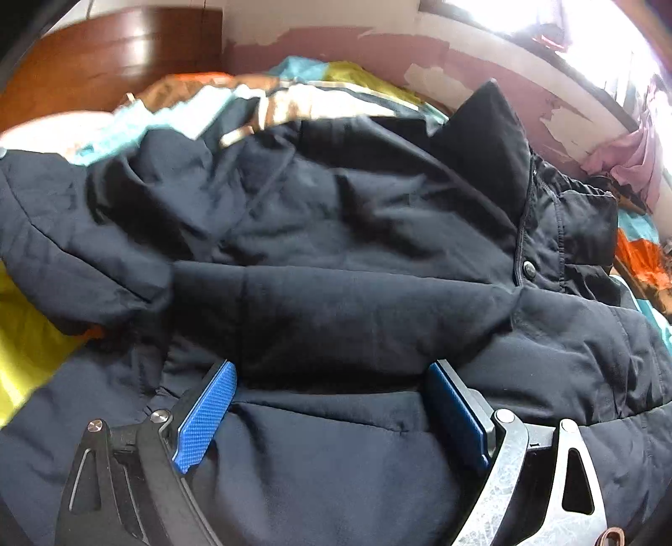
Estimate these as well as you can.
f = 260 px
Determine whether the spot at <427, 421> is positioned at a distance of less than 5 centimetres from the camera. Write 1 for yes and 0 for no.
0
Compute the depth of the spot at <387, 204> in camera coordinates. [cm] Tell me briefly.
Close to 15 centimetres.
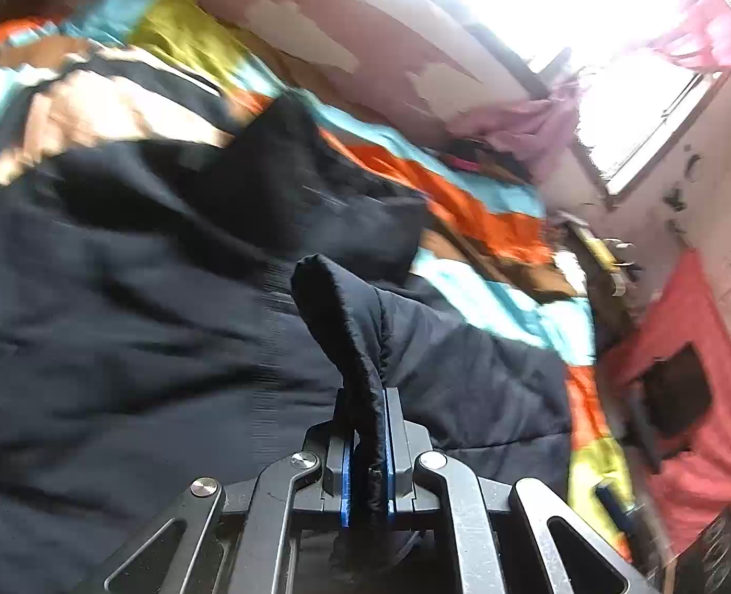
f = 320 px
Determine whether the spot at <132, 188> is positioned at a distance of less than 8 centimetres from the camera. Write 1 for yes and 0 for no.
0
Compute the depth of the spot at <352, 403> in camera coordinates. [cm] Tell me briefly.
Close to 9 centimetres.
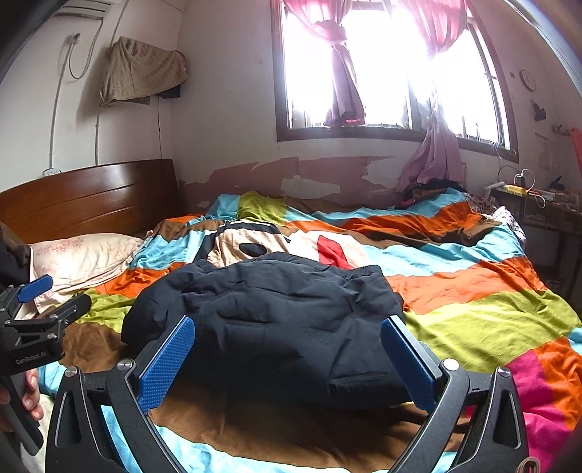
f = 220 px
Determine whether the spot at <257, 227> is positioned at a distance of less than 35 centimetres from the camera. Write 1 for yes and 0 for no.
0
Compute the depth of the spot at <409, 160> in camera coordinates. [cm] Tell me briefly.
Close to 114 centimetres.
